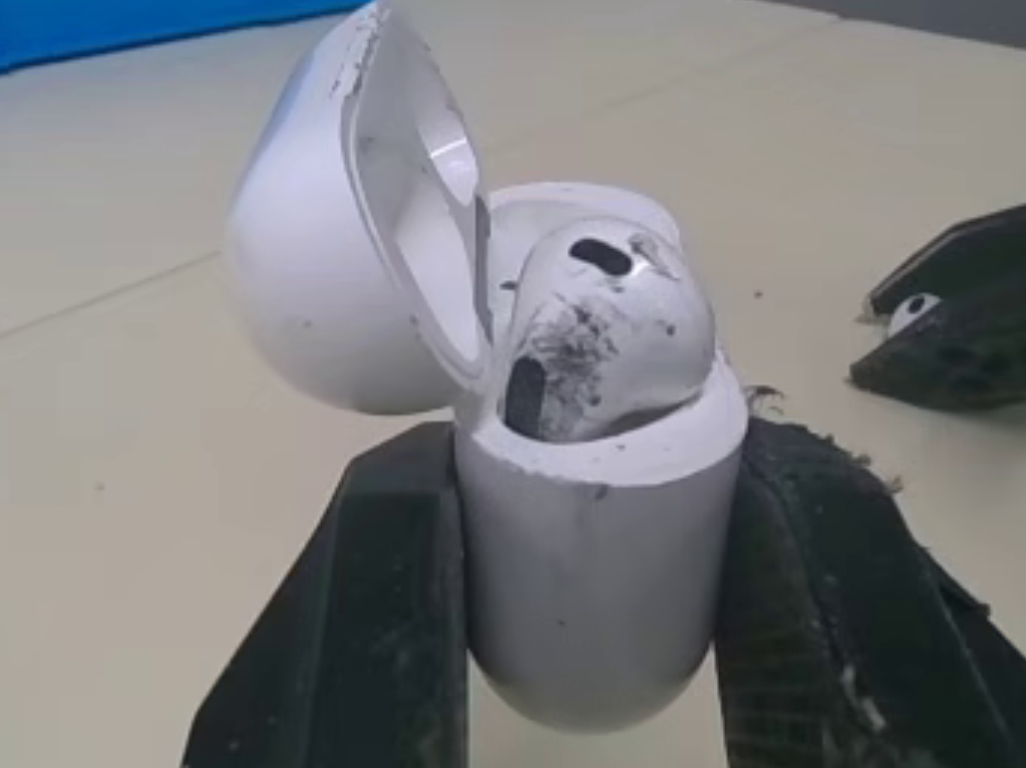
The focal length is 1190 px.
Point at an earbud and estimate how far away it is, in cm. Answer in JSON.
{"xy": [611, 333], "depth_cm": 7.7}
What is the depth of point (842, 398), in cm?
28.8
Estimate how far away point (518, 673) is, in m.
0.084
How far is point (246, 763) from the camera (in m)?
0.063
